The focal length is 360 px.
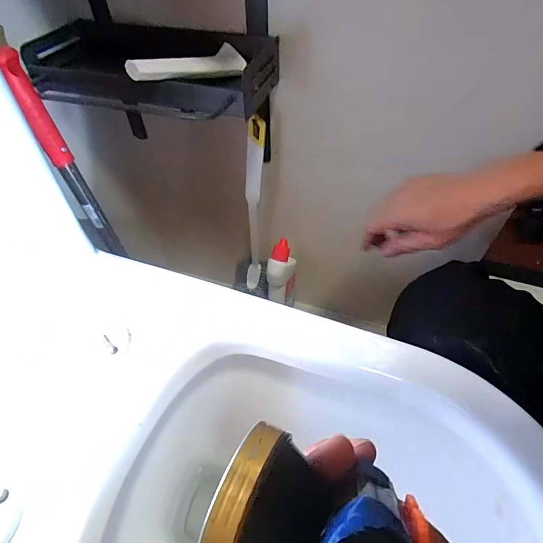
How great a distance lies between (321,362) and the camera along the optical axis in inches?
13.55

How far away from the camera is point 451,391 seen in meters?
0.32

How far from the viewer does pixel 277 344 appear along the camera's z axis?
358mm

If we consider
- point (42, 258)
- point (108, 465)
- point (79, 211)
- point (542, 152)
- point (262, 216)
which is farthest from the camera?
point (262, 216)

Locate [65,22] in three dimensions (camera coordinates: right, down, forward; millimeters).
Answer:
(-275, -332, 476)

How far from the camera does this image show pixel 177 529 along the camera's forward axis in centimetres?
39.9

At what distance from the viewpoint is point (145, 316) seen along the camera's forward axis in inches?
15.49

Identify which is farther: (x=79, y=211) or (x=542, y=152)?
(x=79, y=211)

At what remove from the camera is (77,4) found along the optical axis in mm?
474

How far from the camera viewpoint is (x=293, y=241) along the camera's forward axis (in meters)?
0.73

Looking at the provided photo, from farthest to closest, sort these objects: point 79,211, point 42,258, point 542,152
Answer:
point 79,211, point 42,258, point 542,152

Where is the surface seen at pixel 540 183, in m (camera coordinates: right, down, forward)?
(0.255, -0.084, 0.338)

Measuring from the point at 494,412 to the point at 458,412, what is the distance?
1.14 inches

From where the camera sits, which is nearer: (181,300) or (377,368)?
(377,368)

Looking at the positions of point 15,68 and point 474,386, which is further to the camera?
point 15,68

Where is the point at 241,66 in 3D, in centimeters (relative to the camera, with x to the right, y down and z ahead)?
(-3.8, -26.0, 45.2)

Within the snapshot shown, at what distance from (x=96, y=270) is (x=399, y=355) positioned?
1.129ft

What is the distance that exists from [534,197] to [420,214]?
10.2 cm

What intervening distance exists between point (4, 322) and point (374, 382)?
15.02 inches

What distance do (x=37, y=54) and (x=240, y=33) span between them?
0.867 feet

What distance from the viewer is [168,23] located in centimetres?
50.2

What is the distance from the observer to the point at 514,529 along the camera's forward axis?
0.32 metres

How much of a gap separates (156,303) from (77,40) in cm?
38.2
